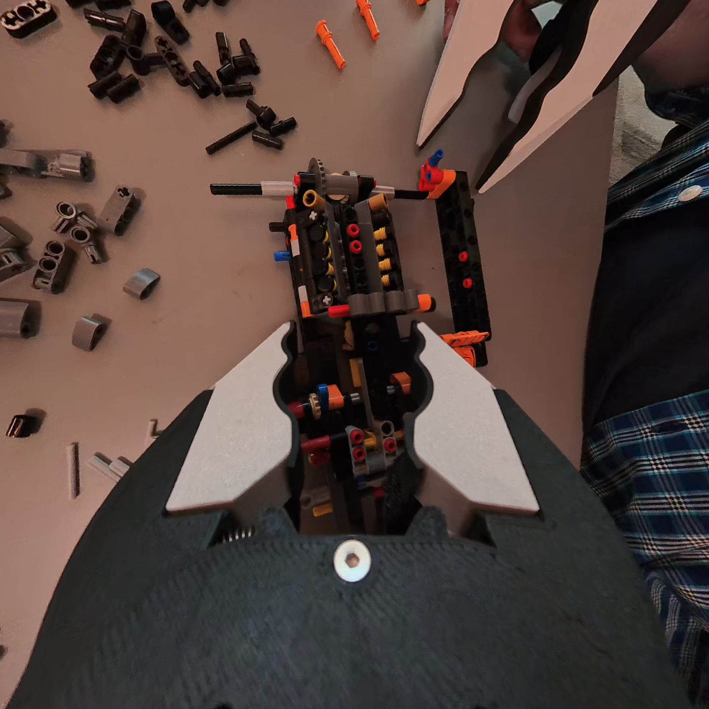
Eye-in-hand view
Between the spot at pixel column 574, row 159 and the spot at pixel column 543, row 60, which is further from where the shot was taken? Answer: The spot at pixel column 574, row 159 is the more distant one.
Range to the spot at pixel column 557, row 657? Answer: Approximately 4.0 cm.
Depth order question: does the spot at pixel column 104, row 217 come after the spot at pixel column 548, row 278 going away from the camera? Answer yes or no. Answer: No.
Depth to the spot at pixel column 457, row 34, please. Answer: About 14.2 cm from the camera.
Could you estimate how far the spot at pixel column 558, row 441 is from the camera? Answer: It's roughly 21.5 cm from the lens.
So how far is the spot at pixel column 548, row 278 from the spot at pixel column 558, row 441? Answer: They're about 12.0 cm apart.
